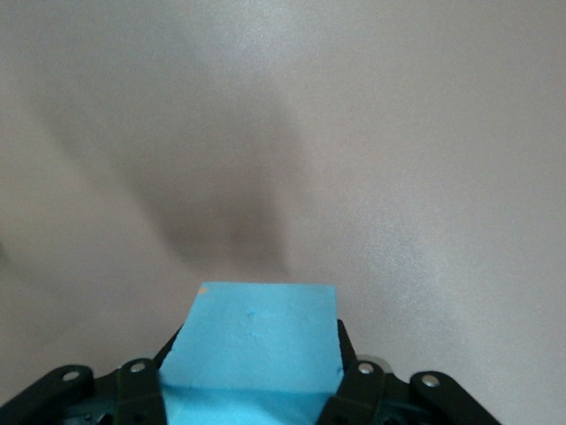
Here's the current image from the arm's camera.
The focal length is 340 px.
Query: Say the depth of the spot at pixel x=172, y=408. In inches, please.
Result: 4.4 inches
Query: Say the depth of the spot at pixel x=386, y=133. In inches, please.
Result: 8.1 inches
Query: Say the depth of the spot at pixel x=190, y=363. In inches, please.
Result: 4.7 inches
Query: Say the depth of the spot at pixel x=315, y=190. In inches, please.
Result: 8.6 inches
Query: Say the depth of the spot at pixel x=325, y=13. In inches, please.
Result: 7.5 inches
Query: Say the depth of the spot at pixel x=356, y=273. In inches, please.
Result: 9.2 inches
